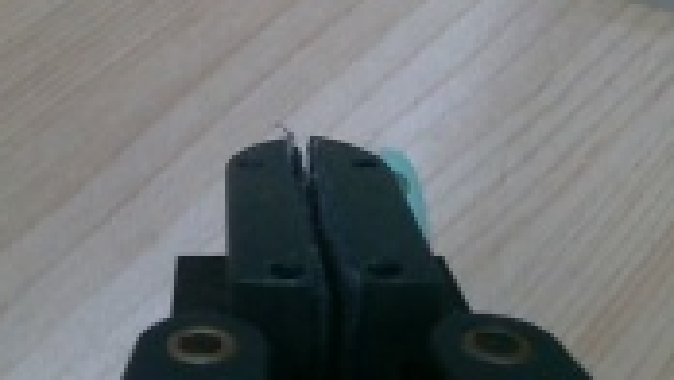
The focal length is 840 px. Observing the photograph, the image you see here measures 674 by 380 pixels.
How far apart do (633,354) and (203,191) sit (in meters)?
0.097

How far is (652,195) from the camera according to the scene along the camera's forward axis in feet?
0.653

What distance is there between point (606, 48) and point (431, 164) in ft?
0.172

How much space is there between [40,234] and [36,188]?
0.037ft

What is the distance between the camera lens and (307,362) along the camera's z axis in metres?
0.080

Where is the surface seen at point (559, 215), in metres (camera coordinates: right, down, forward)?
(0.048, 0.005, 0.195)

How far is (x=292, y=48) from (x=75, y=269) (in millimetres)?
73

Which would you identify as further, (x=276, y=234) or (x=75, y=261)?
(x=75, y=261)

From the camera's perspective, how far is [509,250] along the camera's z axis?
0.629 feet

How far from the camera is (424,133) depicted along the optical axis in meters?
0.199

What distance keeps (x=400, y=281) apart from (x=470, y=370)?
1.1cm

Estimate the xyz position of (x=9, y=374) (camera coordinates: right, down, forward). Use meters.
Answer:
(-0.070, 0.039, 0.172)

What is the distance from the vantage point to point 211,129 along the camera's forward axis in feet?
0.638

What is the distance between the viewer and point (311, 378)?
80 mm

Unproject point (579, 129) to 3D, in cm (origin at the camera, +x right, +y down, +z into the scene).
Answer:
(5.4, -1.4, 20.3)

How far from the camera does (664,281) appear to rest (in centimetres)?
19.2

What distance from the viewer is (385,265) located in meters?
0.082

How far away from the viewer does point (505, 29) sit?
0.210m

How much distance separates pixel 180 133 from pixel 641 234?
0.344 ft
